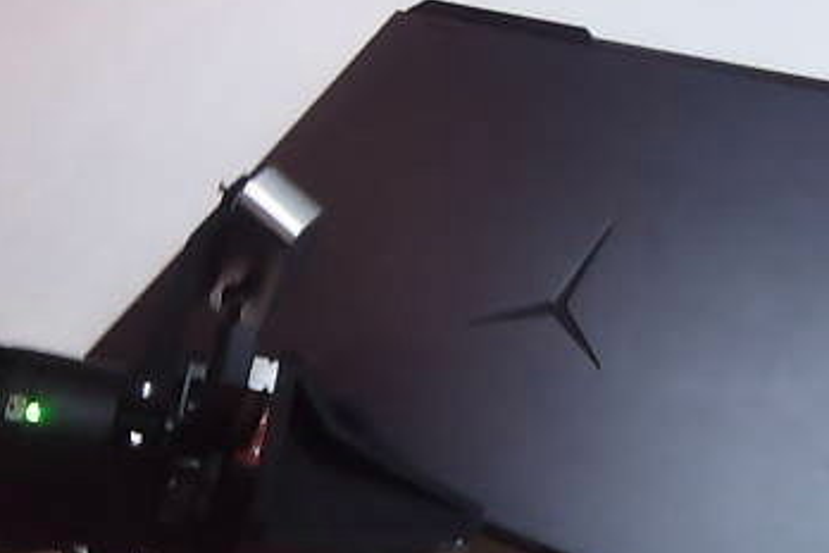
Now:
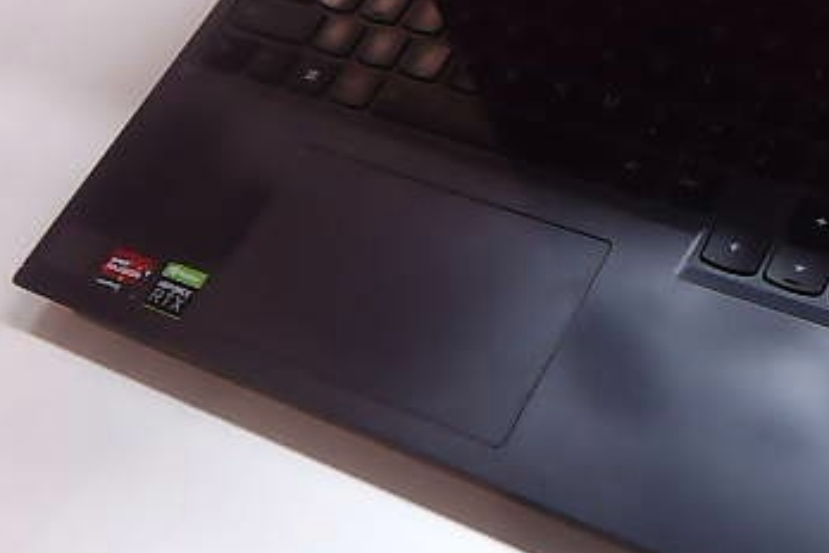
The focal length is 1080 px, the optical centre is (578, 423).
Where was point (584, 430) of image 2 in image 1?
[583, 469]
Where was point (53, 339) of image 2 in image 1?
hidden
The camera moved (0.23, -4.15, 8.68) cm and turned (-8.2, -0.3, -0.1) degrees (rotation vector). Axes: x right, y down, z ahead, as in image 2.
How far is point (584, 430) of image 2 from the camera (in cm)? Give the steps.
Match in image 1: (583, 469)
Lens distortion: small
Without the rotation = (583, 469) rotated by (8.2, 0.3, 0.1) degrees = (589, 314)
Parallax in y = 314 − 430 = -116 px
Pixels from centre = 314 − 423 = -109 px
Depth = (focal length × move down − pixels from centre × move ahead) ÷ parallax = (1080 × (-4.15) − (-109) × 8.68) ÷ (-116) = (-4482 − (-946.12)) ÷ (-116) = -3535.88 ÷ (-116) = 30.5 cm
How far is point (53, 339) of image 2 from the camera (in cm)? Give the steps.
Match in image 1: hidden, so can't triangulate
Depth by eye ≈ 39.2 cm
